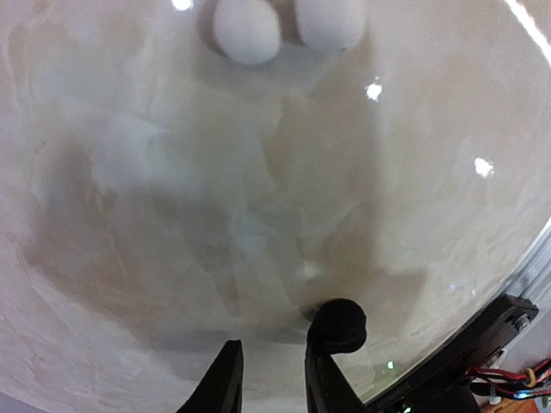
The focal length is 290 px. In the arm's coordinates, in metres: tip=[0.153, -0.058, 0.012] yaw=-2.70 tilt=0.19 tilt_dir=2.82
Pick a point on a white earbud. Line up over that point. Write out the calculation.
White earbud: at (247, 30)
Spot straight below the gripper: (269, 327)
Error right in the picture ≈ -0.005 m
Error up in the picture ≈ 0.095 m
Picture right, in the arm's axes = (cos(yaw), sin(yaw)) = (cos(-2.70), sin(-2.70)) = (-0.904, -0.427)
Picture up, in the arm's axes = (-sin(yaw), cos(yaw)) = (0.427, -0.904)
Move = error right × picture right + error up × picture up = -0.005 × (-0.904, -0.427) + 0.095 × (0.427, -0.904) = (0.045, -0.084) m
Target = tip + move = (0.153, -0.058) + (0.045, -0.084) = (0.198, -0.142) m
Distance to move = √(0.045² + (-0.084)²) = 0.095 m
Lined up before the move (within 0.02 m)? 0.095 ≥ 0.02, so no
